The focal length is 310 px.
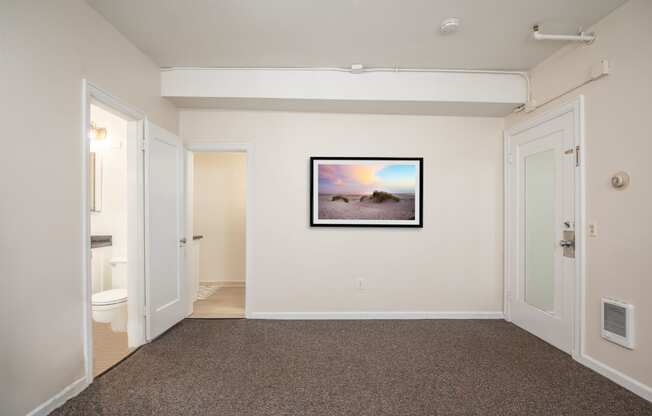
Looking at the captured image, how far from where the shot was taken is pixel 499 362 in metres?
2.48

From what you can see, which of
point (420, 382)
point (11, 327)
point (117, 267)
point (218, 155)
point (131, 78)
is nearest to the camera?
point (11, 327)

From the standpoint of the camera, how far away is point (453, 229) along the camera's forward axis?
360 cm

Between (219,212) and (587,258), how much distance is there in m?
4.85

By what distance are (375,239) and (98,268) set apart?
3151 mm

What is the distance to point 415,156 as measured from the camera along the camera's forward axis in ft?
11.8

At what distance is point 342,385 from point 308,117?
2720 mm

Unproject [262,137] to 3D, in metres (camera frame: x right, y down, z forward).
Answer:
(-0.74, -0.82, 3.55)

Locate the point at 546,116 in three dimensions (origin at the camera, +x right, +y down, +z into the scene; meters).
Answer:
(2.08, -0.86, 2.88)

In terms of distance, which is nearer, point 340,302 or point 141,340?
point 141,340

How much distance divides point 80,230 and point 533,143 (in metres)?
3.98

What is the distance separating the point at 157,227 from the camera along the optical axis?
116 inches

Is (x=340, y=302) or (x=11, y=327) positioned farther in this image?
(x=340, y=302)

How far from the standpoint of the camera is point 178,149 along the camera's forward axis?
133 inches

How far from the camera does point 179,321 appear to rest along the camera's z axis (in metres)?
3.36

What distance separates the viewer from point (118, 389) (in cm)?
210

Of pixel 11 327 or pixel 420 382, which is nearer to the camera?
pixel 11 327

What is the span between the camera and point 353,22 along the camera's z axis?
2396 millimetres

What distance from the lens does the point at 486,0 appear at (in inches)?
84.2

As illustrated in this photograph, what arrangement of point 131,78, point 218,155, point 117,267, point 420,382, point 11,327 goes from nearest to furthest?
point 11,327
point 420,382
point 131,78
point 117,267
point 218,155

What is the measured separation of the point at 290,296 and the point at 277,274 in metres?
0.30

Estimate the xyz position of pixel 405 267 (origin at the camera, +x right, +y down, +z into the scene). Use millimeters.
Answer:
(931, 697, 3586)

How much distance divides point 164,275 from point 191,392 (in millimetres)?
1349
